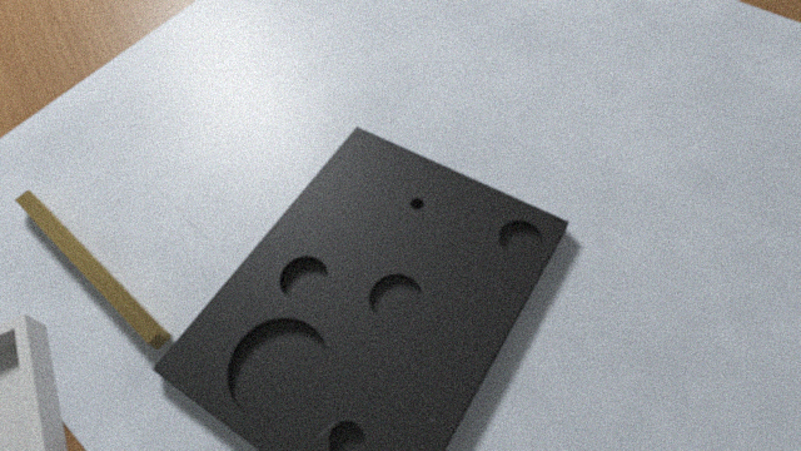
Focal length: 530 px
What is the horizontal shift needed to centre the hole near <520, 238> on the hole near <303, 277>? 0.11 metres
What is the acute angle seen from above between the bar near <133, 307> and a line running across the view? 41 degrees
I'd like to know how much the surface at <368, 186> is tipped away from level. 0 degrees
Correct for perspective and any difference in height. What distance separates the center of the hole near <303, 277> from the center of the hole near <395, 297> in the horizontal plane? 0.05 metres
